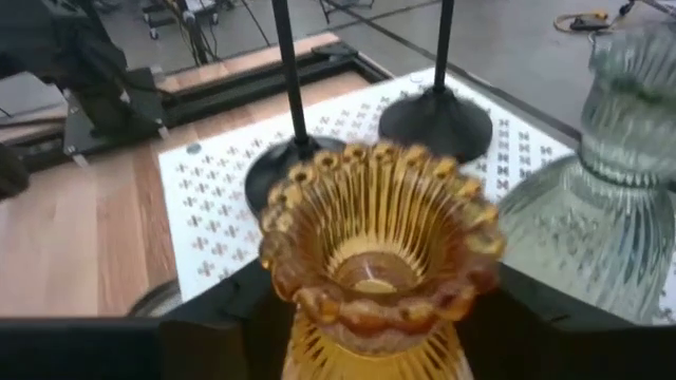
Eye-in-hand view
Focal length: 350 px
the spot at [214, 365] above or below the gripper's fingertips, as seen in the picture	below
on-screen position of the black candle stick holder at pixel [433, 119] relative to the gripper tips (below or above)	above
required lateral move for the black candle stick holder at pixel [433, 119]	right
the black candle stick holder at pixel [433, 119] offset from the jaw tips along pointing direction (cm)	10
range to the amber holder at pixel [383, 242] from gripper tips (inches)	1
